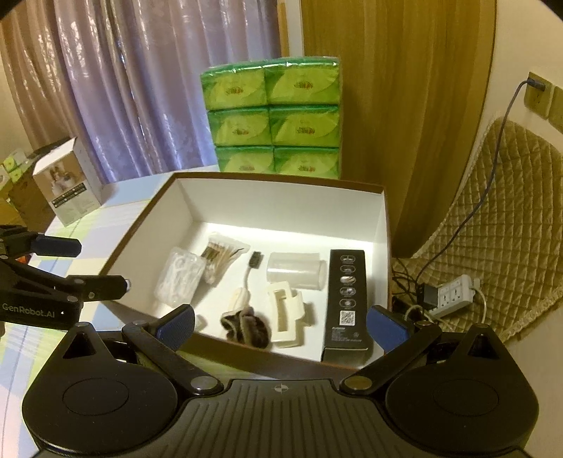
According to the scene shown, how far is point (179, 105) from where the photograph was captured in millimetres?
1259

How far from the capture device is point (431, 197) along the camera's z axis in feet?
2.42

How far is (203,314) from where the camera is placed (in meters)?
0.37

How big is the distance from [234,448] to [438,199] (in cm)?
90.2

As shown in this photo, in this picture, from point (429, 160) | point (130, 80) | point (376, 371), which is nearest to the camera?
point (376, 371)

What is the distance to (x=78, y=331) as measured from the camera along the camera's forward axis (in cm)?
6.7

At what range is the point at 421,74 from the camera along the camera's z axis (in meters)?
0.46

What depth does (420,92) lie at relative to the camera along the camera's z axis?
1.615 ft

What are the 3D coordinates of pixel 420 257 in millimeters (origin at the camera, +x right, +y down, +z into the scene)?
(472, 45, 801)

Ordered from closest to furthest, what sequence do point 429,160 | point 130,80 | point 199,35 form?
point 429,160 < point 199,35 < point 130,80

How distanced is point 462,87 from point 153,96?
4.700ft

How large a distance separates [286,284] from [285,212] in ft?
0.41

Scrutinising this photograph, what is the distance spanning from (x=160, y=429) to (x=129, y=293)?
14.16 inches

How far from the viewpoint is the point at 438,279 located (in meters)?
0.72

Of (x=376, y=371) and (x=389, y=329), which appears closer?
(x=376, y=371)

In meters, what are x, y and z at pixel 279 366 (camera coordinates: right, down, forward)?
(-0.001, 0.118, 0.236)

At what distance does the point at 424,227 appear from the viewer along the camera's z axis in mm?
837

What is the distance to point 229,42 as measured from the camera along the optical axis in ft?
3.30

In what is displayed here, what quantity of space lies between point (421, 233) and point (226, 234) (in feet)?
2.36

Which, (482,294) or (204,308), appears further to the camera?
(482,294)

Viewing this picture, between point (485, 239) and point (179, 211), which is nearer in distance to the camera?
point (179, 211)

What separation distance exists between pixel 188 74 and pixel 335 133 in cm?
114.8

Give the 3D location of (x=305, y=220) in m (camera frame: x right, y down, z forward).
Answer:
(0.042, -0.038, 0.427)
